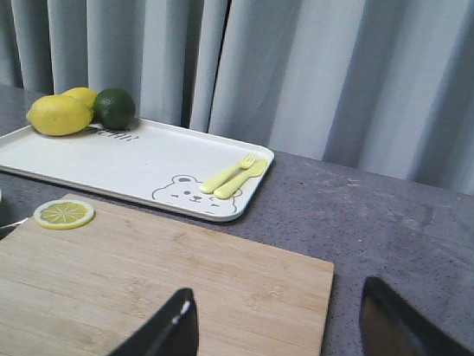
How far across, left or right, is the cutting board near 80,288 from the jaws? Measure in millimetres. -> left 175
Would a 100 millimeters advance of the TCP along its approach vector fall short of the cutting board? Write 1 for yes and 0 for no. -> 1
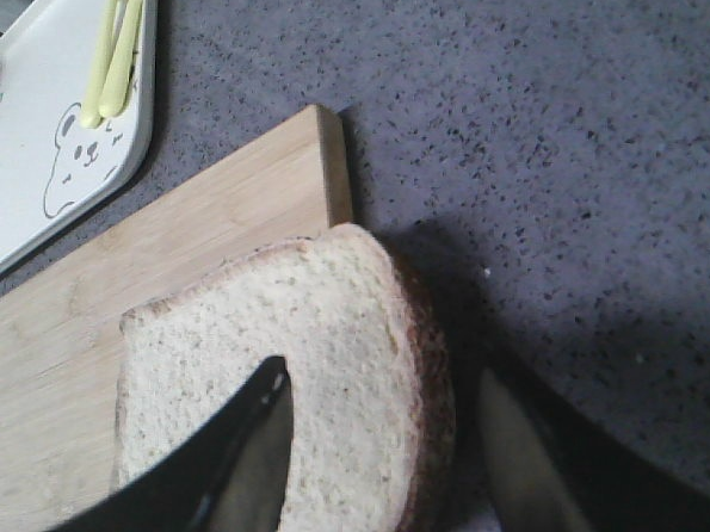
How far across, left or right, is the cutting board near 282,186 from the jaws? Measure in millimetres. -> left 43
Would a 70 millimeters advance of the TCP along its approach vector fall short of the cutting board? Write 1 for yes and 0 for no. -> 1
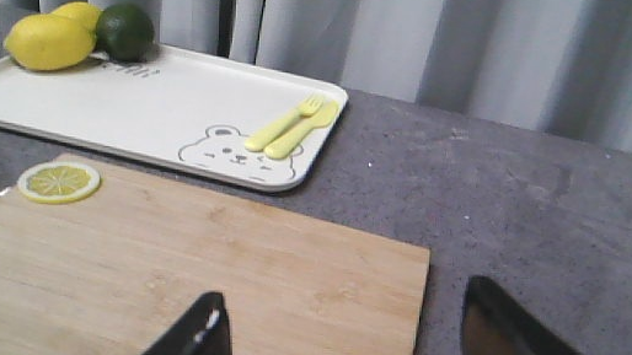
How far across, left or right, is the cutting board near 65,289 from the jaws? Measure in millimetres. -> left 180
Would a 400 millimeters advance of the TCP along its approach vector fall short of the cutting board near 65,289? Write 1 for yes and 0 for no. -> 0
